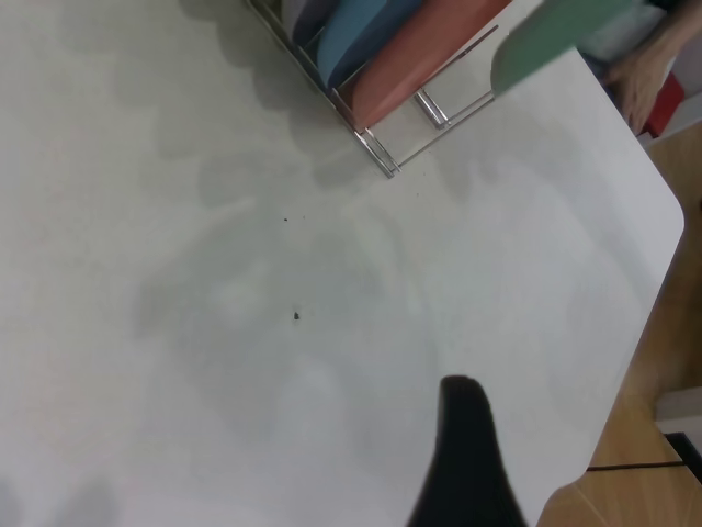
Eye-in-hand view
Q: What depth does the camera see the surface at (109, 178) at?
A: The surface at (109, 178) sits about 38.2 centimeters away.
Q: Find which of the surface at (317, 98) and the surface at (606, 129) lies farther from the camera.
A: The surface at (606, 129), I'd say.
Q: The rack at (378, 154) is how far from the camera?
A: The depth is 51.5 centimeters.
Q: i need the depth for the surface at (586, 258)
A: Close to 64.6 centimeters.
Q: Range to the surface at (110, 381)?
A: Close to 34.9 centimeters.
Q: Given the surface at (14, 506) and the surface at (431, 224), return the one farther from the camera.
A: The surface at (431, 224), I'd say.
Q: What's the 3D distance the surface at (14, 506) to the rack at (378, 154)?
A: Looks like 33.4 centimeters.
